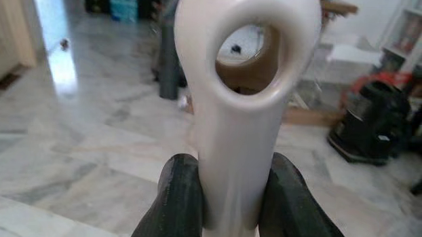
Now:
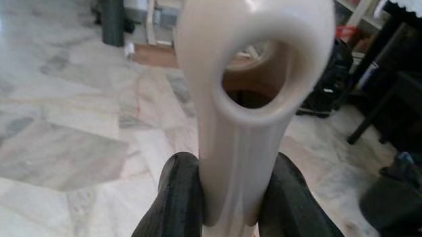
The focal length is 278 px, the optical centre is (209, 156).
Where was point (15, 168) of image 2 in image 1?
[77, 210]
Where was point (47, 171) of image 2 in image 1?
[104, 213]
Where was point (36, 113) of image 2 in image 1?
[100, 159]
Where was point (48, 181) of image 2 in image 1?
[104, 223]
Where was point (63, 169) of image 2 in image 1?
[118, 212]
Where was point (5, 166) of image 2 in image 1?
[69, 207]
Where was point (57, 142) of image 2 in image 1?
[115, 187]
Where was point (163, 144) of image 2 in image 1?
hidden
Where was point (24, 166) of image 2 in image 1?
[85, 207]
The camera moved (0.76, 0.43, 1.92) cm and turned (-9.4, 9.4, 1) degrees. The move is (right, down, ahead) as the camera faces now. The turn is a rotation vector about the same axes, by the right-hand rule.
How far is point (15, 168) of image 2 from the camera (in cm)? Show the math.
In image 1: (77, 210)
Lens distortion: small
With the camera's turn undone = (77, 210) rotated by (9.4, -9.4, -1) degrees = (20, 169)
Disparity in x = 20 − 15 = 5 px, too small to triangulate
Estimated depth ≈ 94.2 cm
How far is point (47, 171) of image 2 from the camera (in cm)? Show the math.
In image 1: (104, 213)
Lens distortion: small
With the camera's turn undone = (104, 213) rotated by (9.4, -9.4, -1) degrees = (52, 171)
Disparity in x = 52 − 47 = 5 px, too small to triangulate
Estimated depth ≈ 96.7 cm
